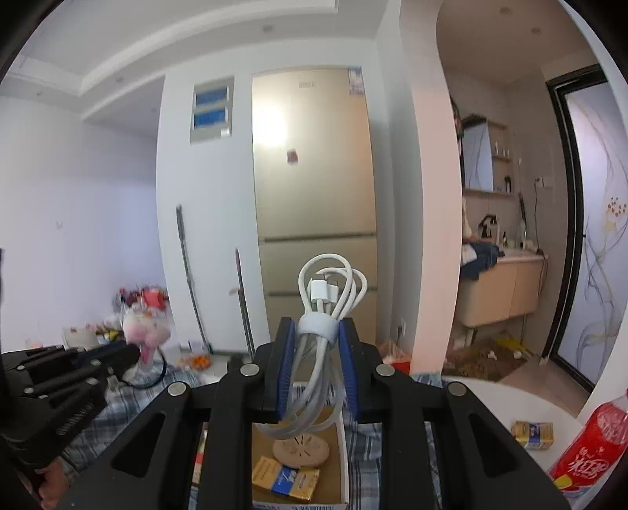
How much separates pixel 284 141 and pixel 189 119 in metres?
1.039

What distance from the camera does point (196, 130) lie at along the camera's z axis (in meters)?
1.400

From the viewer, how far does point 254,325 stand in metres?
1.684

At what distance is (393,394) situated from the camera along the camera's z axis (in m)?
0.062

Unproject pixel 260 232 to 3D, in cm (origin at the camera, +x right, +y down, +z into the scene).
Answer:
(-23.1, -12.9, 103.6)

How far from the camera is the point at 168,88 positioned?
1.307 metres

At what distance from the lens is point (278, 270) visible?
42.09 inches

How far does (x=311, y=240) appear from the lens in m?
1.037

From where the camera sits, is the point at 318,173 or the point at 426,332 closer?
the point at 318,173

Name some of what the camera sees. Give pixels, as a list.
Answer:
- open box [338,432]
- white cable [326,310]

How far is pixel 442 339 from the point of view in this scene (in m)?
1.221

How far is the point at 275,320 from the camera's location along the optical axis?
1115 millimetres

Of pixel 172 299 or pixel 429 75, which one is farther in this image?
pixel 172 299

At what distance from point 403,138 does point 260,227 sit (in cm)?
94.9

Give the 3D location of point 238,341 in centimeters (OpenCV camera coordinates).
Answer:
(-58.0, 61.5, 173.2)

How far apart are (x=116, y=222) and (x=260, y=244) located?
101.90 inches

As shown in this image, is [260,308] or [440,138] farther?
[260,308]

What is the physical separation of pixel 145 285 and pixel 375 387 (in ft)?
11.882
